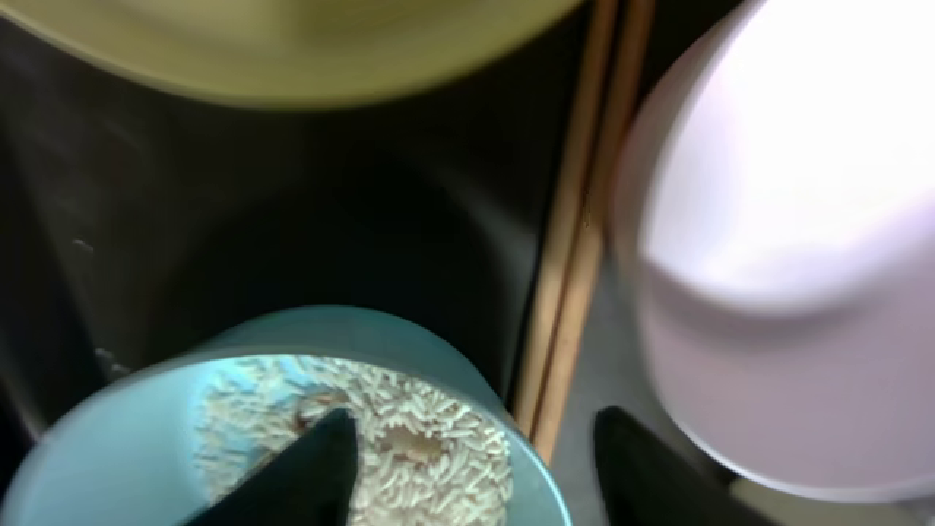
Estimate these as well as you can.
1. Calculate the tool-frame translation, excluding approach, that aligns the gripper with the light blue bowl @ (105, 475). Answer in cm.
It's 8.5 centimeters left and 2.1 centimeters down.
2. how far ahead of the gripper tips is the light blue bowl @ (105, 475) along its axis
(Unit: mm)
6 millimeters ahead.
